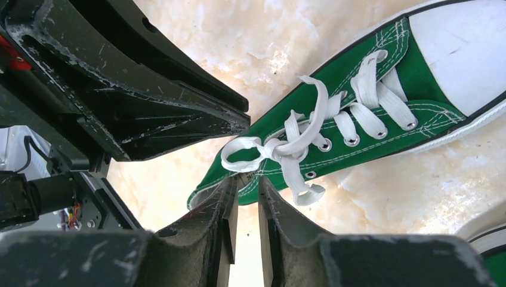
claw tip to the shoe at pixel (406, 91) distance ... 11 centimeters
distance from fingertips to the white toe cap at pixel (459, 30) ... 15 centimeters
